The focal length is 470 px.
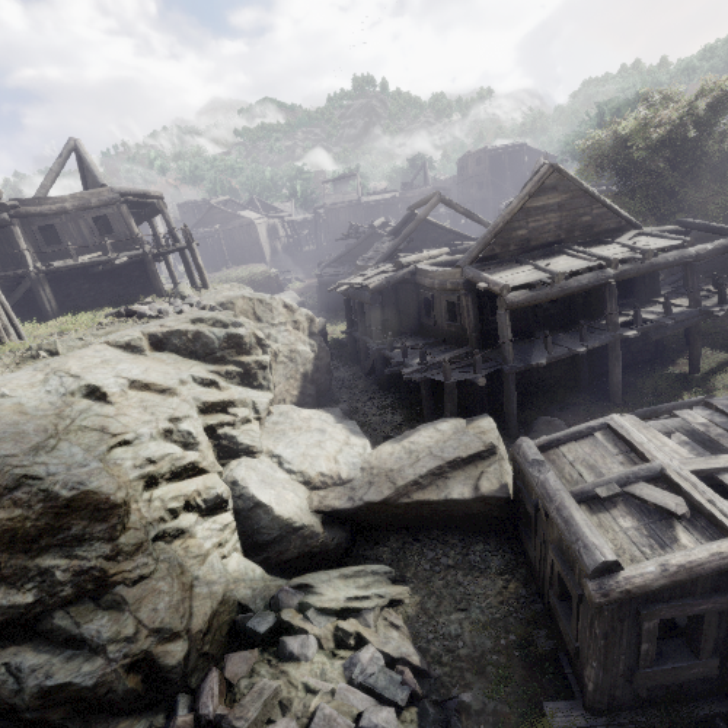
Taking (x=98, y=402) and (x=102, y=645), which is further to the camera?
(x=98, y=402)

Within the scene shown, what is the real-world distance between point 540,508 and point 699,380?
45.3 ft

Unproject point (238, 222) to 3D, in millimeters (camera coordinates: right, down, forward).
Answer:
(-15691, -17473, 59496)

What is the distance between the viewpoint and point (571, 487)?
9.37m

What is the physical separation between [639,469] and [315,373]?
1452cm

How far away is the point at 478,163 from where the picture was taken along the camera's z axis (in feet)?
209

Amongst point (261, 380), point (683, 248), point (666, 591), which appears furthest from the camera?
point (683, 248)

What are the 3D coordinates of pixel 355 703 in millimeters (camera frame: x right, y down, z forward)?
(-141, 5957, 7734)

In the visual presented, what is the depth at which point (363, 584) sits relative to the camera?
10.6 meters

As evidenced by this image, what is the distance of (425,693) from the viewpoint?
824cm

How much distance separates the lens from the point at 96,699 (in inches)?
290

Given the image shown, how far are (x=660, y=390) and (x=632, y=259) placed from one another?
518 cm

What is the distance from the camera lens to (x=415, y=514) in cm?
1228

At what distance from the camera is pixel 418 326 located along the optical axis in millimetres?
22392

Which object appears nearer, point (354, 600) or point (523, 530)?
point (354, 600)

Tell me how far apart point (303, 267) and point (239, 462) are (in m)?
52.0

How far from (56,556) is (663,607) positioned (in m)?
9.99

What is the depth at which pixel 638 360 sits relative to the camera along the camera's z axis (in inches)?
836

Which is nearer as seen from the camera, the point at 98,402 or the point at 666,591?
the point at 666,591

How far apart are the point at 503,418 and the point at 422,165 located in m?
54.6

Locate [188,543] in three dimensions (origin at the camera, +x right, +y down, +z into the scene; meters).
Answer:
(-3.88, 3.99, 10.02)

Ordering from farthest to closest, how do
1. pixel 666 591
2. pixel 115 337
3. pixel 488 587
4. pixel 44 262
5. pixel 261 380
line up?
pixel 44 262 > pixel 261 380 > pixel 115 337 > pixel 488 587 > pixel 666 591

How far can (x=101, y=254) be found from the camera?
77.8ft
